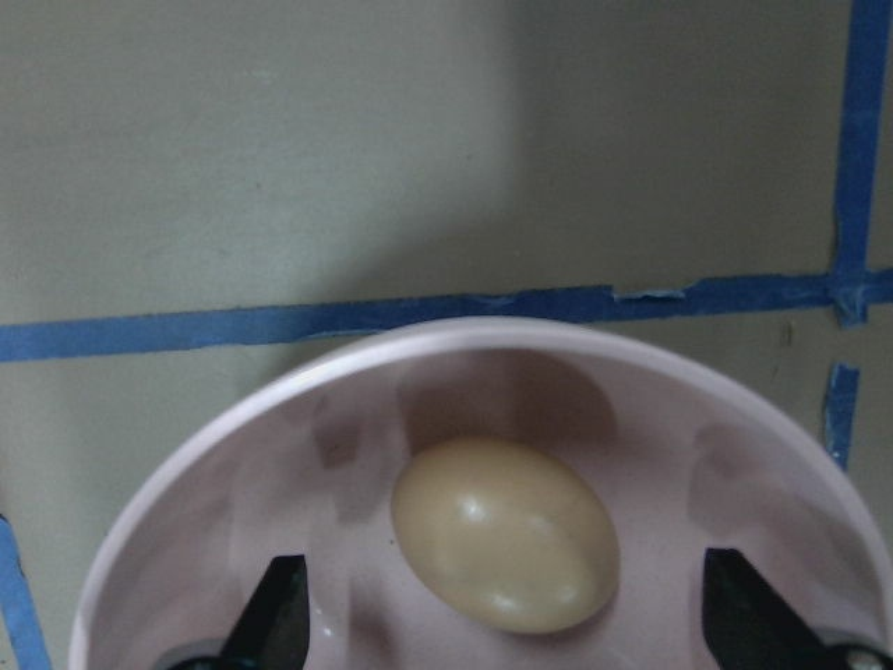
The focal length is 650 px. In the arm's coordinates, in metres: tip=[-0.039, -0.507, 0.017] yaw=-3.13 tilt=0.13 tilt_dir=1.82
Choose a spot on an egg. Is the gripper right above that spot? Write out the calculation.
Egg: pixel (505, 533)
Where the gripper would land: (500, 569)
Offset right in the picture ~ 0.000 m
Offset up in the picture ~ 0.017 m
Picture right, in the arm's axes = (cos(yaw), sin(yaw)) = (cos(-3.13), sin(-3.13)) = (-1.000, -0.012)
Picture up, in the arm's axes = (-sin(yaw), cos(yaw)) = (0.012, -1.000)
Move = offset right * picture right + offset up * picture up = 0.000 * (-1.000, -0.012) + 0.017 * (0.012, -1.000) = (0.000, -0.017) m
Target = tip + move = (-0.039, -0.507) + (0.000, -0.017) = (-0.039, -0.524) m
Distance to move = sqrt(0.000**2 + (-0.017)**2) = 0.017 m
Lined up (within 0.02 m)? 0.017 < 0.02, so yes
